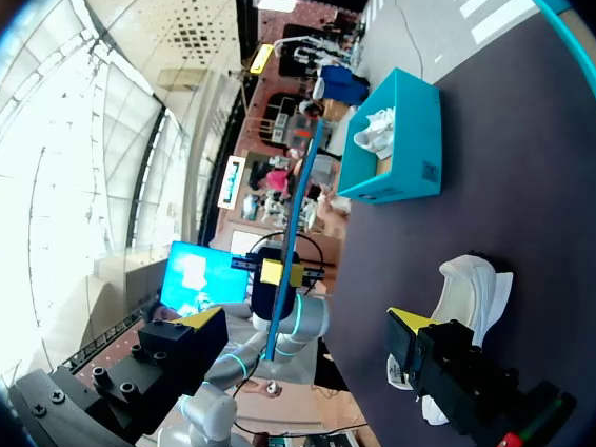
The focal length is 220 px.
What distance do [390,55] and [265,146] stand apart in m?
5.002

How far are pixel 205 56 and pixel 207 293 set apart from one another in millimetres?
6325

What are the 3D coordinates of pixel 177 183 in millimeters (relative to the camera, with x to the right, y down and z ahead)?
(-3542, -1178, 5771)

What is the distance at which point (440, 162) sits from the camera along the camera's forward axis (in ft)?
1.361

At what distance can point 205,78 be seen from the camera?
4.997m

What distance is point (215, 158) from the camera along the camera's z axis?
6.641 metres

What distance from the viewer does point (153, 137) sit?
15.819ft

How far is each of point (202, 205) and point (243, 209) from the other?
4.486 feet

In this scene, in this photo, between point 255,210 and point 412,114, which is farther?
point 255,210

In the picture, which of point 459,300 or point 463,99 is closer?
point 459,300

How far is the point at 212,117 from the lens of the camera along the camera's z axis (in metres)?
5.777

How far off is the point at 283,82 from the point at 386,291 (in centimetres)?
699.3

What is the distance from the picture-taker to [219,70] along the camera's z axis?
511.2cm

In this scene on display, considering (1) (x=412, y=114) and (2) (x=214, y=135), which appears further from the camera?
(2) (x=214, y=135)

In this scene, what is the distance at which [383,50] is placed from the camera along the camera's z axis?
256.6 centimetres

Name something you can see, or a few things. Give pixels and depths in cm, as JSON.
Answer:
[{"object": "insole", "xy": [468, 296], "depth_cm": 22.2}]

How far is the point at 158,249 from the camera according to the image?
215.00 inches

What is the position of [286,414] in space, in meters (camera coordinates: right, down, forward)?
(-0.190, 2.696, 2.275)
